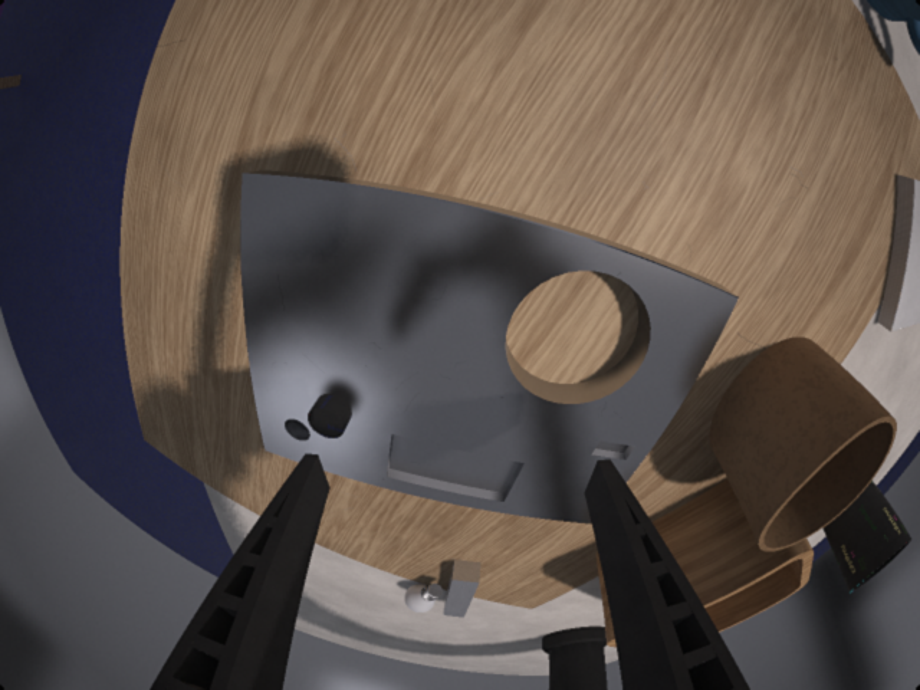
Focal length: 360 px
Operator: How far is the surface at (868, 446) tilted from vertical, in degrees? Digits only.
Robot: 0
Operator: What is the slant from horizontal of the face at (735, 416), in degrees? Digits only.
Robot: 90
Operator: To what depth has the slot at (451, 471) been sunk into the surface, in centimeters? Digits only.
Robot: 0.6
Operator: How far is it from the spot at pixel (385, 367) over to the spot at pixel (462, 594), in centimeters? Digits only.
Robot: 21.3
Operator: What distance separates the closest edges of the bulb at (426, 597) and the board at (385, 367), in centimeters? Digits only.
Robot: 13.2
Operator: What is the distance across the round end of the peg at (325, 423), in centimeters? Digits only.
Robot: 1.7
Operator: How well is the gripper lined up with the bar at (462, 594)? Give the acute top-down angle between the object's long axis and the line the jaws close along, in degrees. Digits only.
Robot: 85
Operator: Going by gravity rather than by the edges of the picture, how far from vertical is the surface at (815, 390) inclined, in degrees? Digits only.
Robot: 0
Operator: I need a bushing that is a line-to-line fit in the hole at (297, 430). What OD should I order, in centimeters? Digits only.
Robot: 1.5
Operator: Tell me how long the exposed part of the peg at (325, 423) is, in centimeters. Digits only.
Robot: 1.0
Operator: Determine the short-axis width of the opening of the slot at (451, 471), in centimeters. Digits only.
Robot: 3.2
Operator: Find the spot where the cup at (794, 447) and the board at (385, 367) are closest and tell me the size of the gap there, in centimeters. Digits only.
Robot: 3.5
